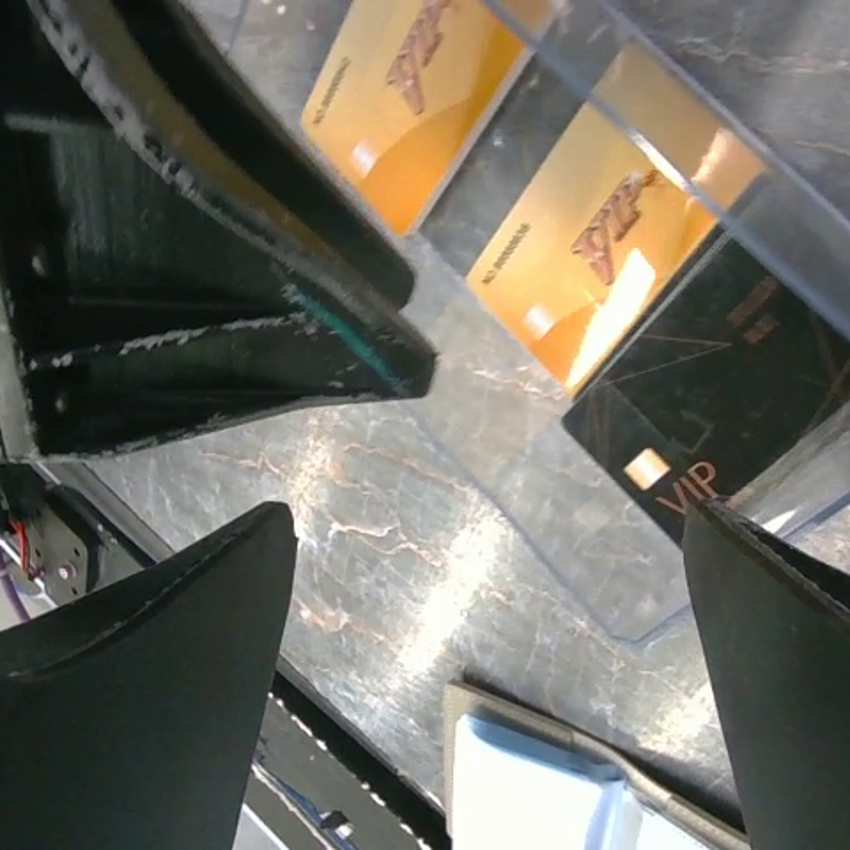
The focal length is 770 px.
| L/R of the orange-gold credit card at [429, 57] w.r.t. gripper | left |
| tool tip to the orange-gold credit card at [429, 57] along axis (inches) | 5 |
